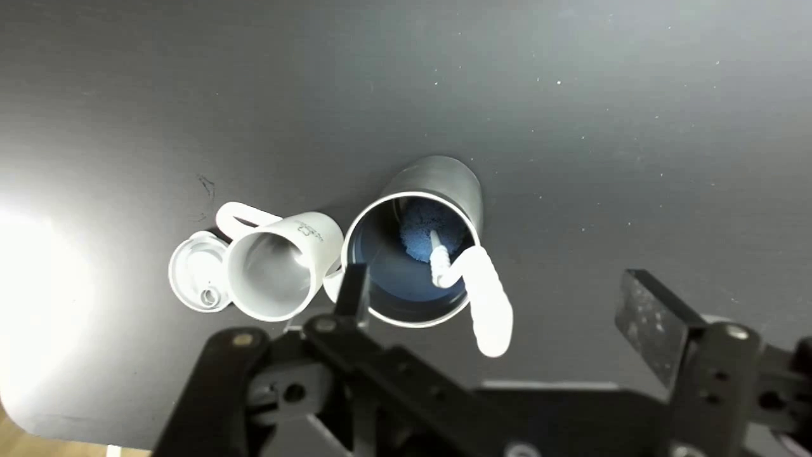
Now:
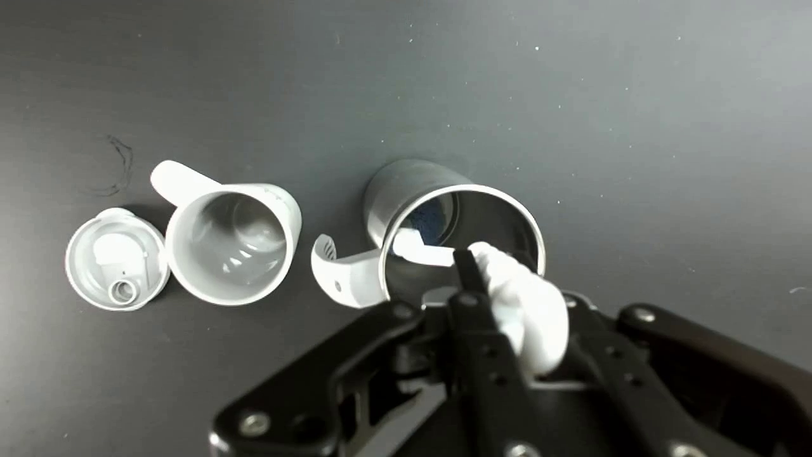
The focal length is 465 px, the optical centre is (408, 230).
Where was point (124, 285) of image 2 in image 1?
[209, 292]
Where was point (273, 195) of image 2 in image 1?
[305, 230]
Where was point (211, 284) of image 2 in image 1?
[258, 304]
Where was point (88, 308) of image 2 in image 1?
[185, 308]
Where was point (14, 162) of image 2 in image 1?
[135, 196]
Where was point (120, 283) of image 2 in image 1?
[206, 291]
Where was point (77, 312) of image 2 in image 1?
[179, 310]
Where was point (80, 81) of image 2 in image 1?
[176, 133]
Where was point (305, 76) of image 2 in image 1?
[345, 121]
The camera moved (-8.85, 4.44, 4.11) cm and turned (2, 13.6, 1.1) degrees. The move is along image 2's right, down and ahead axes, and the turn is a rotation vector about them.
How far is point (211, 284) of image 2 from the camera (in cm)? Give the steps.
In image 1: (258, 304)
Lens distortion: small
With the camera's turn undone = (258, 304) rotated by (-2, -13.6, -1.1) degrees = (124, 335)
Parallax in x = 124 − 211 = -87 px
Pixels from centre = 124 − 408 = -284 px
Depth = (focal length × move right − pixels from centre × move ahead) ÷ parallax = (465 × (-8.85) − (-284) × 4.11) ÷ (-87) = (-4115.25 − (-1167.24)) ÷ (-87) = -2948.01 ÷ (-87) = 33.9 cm
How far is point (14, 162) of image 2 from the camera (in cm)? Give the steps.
In image 1: (135, 196)
Lens distortion: small
With the camera's turn undone = (135, 196) rotated by (-2, -13.6, -1.1) degrees = (-41, 215)
Parallax in x = -41 − 14 = -55 px
Pixels from centre = -41 − 408 = -449 px
Depth = (focal length × move right − pixels from centre × move ahead) ÷ parallax = (465 × (-8.85) − (-449) × 4.11) ÷ (-55) = (-4115.25 − (-1845.39)) ÷ (-55) = -2269.86 ÷ (-55) = 41.3 cm
